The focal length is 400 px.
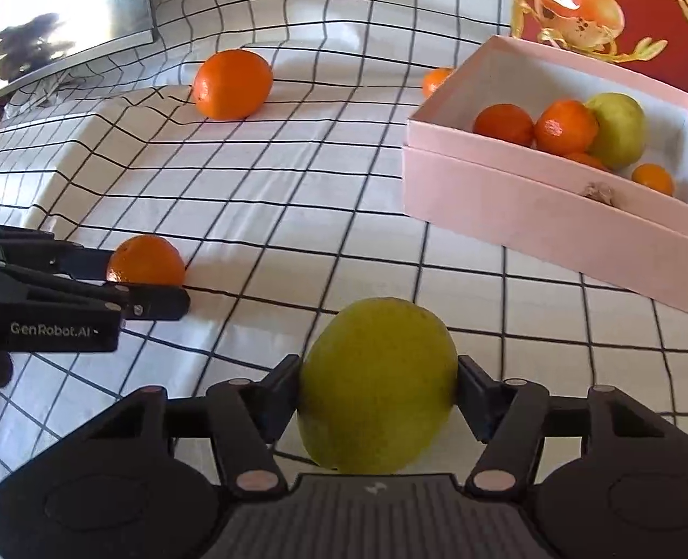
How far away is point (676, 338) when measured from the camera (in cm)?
16.9

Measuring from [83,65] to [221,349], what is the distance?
1.809 ft

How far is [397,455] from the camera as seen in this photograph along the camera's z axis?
0.365 ft

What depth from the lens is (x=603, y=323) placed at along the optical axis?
0.18 metres

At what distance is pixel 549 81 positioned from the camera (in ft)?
0.97

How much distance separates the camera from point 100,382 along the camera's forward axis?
19.8cm

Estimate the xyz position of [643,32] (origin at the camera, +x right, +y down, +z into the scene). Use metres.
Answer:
(0.258, -0.217, 0.228)

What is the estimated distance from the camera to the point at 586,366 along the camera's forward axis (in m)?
0.17

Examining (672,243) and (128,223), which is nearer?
(672,243)

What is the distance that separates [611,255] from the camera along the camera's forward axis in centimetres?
18.6

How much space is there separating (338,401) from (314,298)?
112 millimetres

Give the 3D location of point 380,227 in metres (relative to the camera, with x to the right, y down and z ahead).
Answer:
(0.023, -0.032, 0.249)

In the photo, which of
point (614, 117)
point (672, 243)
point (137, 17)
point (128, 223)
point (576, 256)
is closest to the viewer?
point (672, 243)

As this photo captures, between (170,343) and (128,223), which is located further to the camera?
(128,223)

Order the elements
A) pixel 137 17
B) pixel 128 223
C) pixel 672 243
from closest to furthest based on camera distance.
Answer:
pixel 672 243
pixel 128 223
pixel 137 17

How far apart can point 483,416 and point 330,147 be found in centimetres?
26.5

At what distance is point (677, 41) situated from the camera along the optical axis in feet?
0.70

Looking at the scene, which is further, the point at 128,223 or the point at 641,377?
the point at 128,223

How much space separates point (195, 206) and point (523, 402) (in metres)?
0.27

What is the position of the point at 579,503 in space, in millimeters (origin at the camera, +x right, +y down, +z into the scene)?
(35, 34, 46)

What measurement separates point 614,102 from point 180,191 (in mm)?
348

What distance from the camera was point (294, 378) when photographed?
11.7 cm

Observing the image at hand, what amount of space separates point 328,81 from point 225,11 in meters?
0.17
